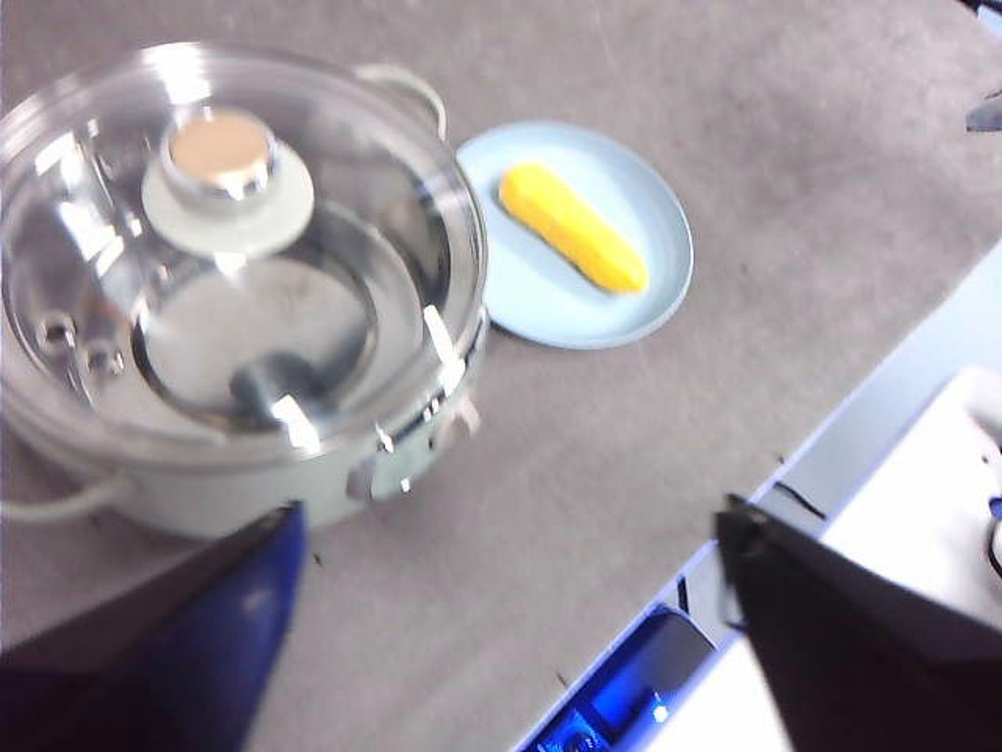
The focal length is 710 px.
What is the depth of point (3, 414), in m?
0.31
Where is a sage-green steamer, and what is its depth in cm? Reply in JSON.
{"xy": [190, 488], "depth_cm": 30.9}
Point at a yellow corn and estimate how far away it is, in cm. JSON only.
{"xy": [572, 227], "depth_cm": 51.7}
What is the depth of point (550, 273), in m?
0.53
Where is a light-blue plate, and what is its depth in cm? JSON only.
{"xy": [650, 289], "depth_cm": 53.6}
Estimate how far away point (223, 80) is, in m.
0.38
